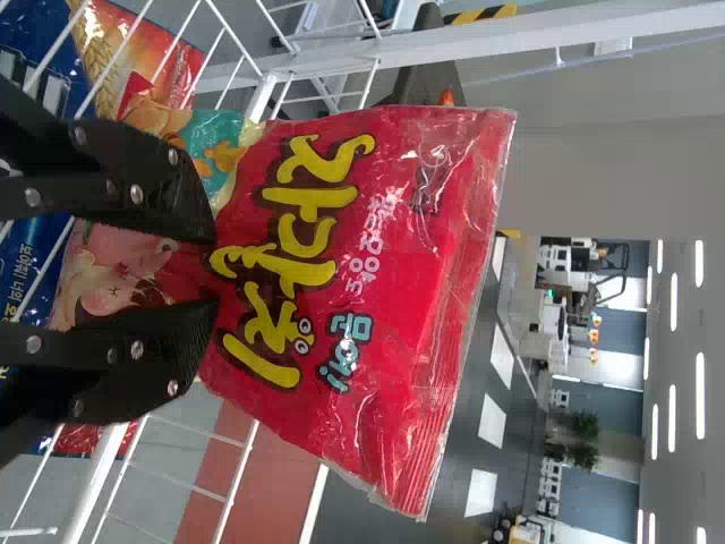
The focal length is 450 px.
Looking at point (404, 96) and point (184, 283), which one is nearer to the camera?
point (184, 283)

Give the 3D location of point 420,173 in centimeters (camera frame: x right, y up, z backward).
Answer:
(2.2, 3.9, -18.3)

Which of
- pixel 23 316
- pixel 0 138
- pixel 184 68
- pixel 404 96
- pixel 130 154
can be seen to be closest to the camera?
pixel 0 138

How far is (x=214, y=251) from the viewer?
0.518 feet

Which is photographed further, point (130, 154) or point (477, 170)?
point (477, 170)

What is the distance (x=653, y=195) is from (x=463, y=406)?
128.52 inches

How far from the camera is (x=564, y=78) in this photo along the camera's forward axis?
63.69 inches

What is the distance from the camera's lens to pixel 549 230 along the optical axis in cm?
212.5

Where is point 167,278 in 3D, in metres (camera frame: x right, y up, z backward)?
(-0.074, -0.003, -0.164)

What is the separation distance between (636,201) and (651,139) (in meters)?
0.31

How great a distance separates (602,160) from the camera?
1696 mm

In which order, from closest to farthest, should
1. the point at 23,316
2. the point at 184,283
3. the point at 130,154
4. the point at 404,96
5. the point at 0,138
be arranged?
the point at 0,138 < the point at 130,154 < the point at 184,283 < the point at 23,316 < the point at 404,96

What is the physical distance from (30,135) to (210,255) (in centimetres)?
6.7

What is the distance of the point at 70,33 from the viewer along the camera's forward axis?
25.9 centimetres

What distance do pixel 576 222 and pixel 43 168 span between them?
2.17 metres

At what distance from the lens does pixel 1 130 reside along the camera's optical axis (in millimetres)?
99

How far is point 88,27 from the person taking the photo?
26.6 cm

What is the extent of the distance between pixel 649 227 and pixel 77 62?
6.911 feet

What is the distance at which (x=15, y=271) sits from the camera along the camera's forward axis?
0.24 metres

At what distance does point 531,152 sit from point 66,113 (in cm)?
179.4

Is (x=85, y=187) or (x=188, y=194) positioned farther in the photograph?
(x=188, y=194)

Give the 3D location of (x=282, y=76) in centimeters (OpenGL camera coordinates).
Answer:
(-6.8, 15.5, -35.5)

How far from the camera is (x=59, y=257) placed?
25.5cm
